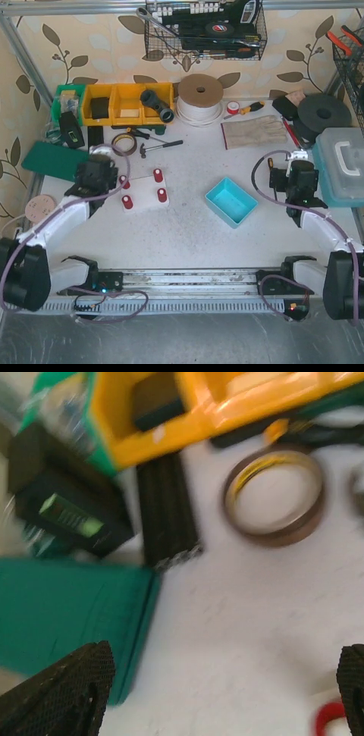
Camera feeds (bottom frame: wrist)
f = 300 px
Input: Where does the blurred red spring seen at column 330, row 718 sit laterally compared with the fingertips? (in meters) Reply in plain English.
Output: In the left-right direction, the blurred red spring seen at column 330, row 718 is displaced from the claw by 0.068 m right.
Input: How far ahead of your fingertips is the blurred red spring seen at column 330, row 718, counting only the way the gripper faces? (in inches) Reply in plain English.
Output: The remaining forward travel before the fingers are even with the blurred red spring seen at column 330, row 718 is 2.3 in.
